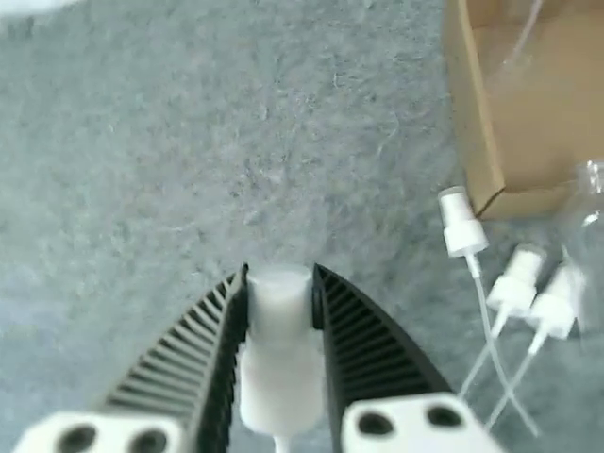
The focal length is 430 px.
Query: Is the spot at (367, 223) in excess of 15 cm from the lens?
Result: yes
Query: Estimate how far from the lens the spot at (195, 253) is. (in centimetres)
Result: 29.9 cm or so.
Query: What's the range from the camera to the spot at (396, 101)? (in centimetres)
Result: Roughly 31.1 cm.
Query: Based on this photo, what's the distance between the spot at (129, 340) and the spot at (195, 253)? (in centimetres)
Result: 7.1 cm
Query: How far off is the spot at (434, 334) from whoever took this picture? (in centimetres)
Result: The depth is 26.1 cm.
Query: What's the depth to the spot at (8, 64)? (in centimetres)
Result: Estimated at 39.0 cm.
